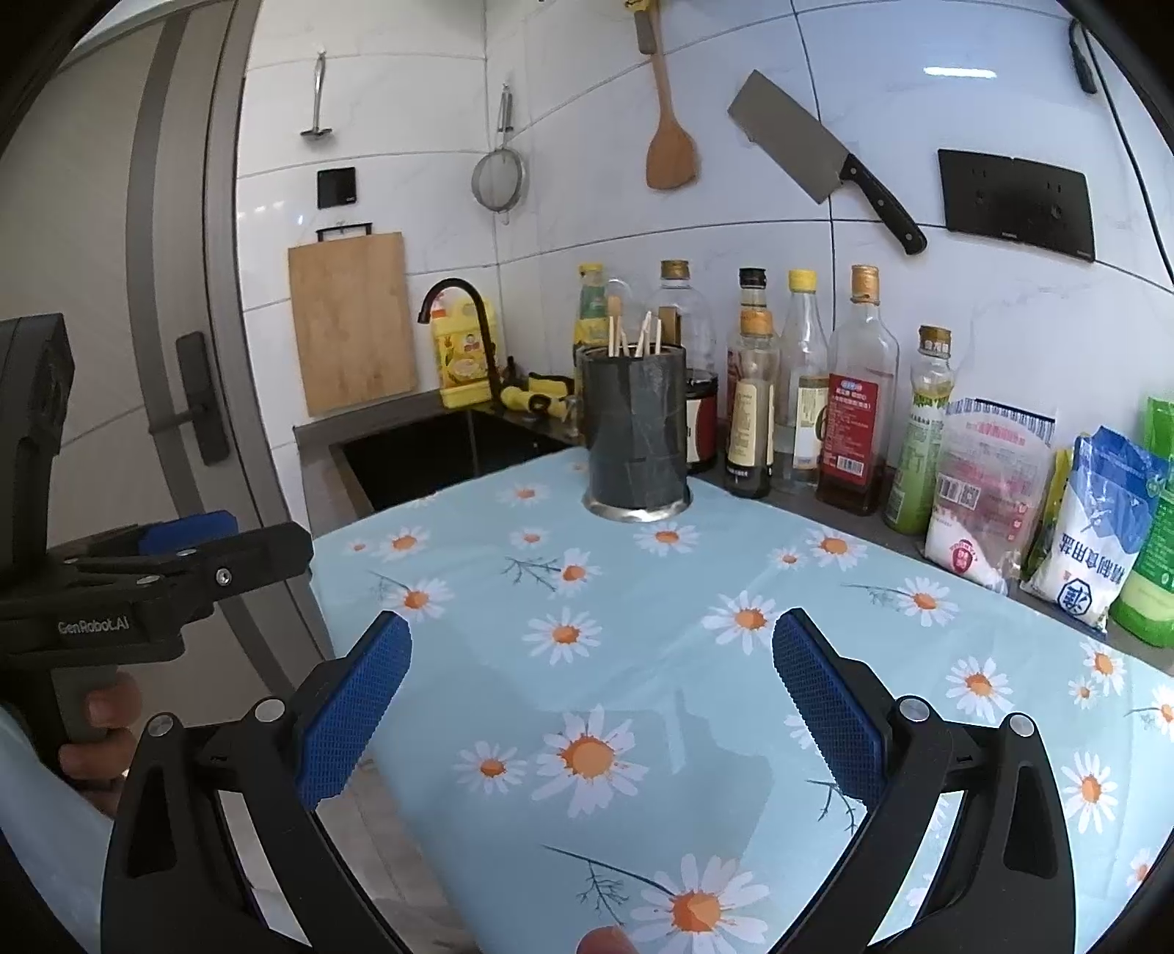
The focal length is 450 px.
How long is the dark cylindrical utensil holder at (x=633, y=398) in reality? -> About 16.2 centimeters.
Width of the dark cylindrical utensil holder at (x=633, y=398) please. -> About 10.1 centimeters.
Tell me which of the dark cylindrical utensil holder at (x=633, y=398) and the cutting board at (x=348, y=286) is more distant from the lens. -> The cutting board.
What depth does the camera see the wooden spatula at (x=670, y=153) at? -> About 50.0 centimeters.
